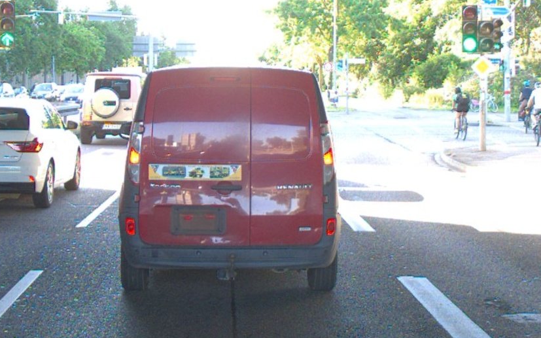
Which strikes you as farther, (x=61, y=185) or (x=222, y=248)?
(x=61, y=185)

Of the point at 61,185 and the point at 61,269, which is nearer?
the point at 61,269

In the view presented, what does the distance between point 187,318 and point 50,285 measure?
1626 mm

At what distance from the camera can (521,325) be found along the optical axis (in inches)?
291

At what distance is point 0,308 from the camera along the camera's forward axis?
7.68 metres

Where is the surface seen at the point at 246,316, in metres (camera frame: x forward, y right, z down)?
(7.69, -0.17, 1.01)

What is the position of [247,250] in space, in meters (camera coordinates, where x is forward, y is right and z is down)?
(7.86, -0.17, 0.57)

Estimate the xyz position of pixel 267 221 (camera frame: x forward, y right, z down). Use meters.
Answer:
(7.85, -0.02, 0.37)

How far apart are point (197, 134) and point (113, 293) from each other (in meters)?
1.48

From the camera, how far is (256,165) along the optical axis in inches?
309

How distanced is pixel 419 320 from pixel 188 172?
1946 millimetres

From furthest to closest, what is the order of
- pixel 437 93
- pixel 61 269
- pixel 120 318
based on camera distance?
pixel 437 93 → pixel 61 269 → pixel 120 318

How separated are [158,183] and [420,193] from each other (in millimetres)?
9398

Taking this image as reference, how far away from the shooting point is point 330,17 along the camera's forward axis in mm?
74881

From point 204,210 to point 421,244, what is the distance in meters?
4.08

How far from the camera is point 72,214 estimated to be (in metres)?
13.6

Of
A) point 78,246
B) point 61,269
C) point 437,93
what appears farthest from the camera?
point 437,93

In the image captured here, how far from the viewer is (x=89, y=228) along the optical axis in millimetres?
12159

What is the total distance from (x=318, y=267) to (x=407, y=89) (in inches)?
2750

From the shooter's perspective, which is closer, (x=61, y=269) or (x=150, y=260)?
(x=150, y=260)

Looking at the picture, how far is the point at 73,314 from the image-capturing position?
24.8ft

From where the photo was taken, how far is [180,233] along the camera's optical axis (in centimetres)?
784

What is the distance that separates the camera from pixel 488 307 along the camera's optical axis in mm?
7966
